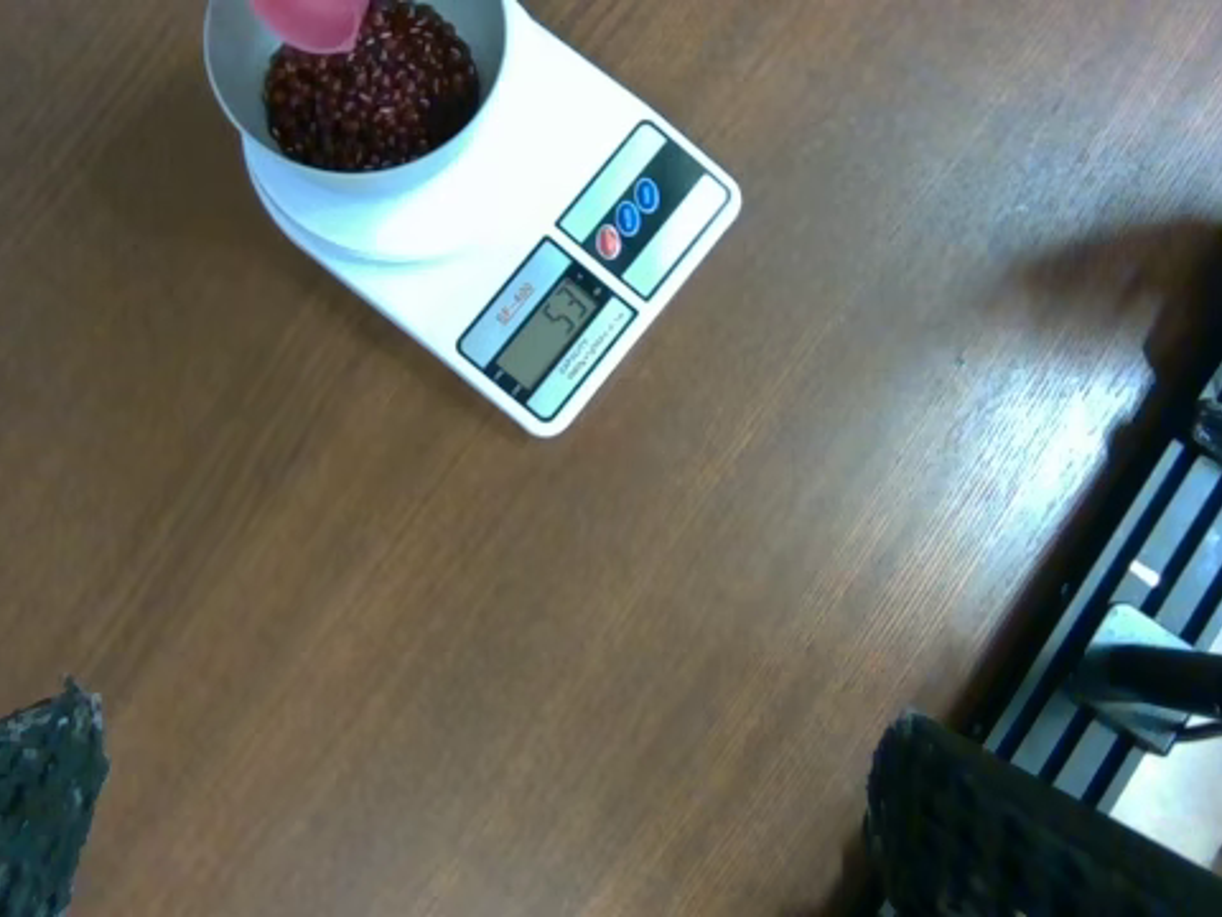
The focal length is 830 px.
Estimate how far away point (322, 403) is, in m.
0.39
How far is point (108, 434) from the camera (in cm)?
39.0
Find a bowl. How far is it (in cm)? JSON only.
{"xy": [240, 42], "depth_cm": 34.2}
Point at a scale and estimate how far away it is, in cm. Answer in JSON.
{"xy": [525, 258], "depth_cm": 37.7}
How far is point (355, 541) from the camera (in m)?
0.38
